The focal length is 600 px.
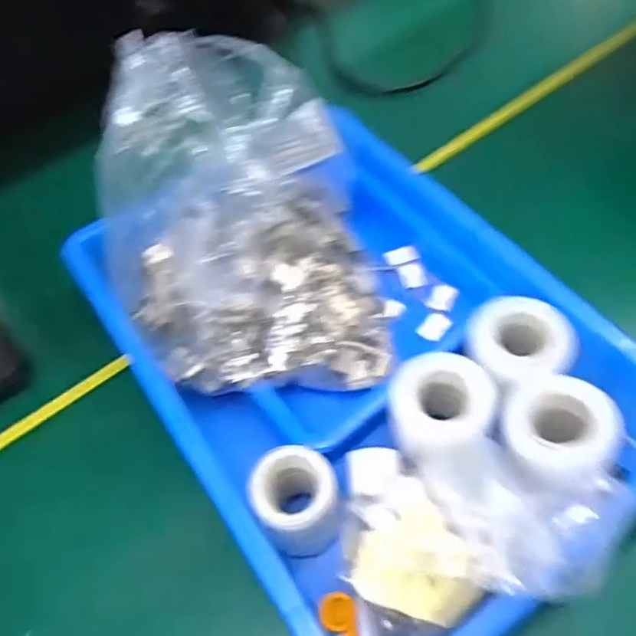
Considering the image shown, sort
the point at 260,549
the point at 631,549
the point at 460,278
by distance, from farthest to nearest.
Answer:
the point at 460,278 > the point at 631,549 > the point at 260,549

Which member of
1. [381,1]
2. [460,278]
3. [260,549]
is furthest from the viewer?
[381,1]

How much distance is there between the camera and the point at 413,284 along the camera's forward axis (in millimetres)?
433

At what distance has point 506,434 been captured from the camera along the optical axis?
1.073 ft

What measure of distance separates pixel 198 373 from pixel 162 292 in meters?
0.063

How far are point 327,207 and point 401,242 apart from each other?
63mm

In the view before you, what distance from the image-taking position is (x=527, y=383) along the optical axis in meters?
0.339

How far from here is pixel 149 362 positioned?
14.74 inches

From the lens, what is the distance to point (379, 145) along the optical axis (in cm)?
45.8

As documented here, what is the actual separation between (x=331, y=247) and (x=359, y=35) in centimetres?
54.2

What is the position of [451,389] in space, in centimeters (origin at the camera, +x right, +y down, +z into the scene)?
(7.5, 4.0, 34.0)

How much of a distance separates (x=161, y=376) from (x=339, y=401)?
4.46 inches

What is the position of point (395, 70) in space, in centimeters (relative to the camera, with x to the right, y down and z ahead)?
(11.0, -35.4, 86.3)

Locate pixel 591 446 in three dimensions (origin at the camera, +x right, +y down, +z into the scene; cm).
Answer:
(14.1, 6.6, 31.0)

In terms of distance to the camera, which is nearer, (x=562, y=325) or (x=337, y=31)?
(x=562, y=325)

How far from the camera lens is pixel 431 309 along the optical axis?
42.1cm

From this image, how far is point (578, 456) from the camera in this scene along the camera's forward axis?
1.012 ft

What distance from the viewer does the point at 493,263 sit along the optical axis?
400 mm

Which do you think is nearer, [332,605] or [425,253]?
[332,605]

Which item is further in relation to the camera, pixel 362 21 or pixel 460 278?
pixel 362 21

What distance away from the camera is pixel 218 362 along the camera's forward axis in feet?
1.265

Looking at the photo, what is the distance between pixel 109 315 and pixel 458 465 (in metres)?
0.239

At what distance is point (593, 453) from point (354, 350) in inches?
5.95
